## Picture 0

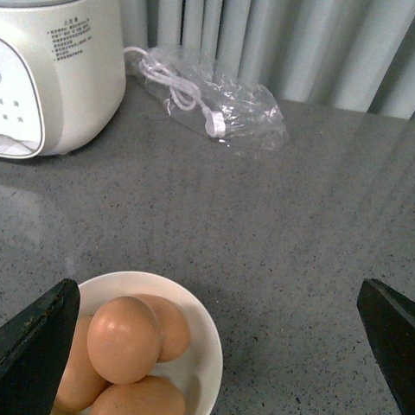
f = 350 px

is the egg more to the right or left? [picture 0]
left
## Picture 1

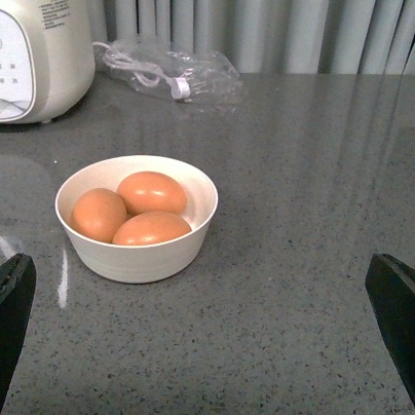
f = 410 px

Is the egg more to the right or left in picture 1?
left
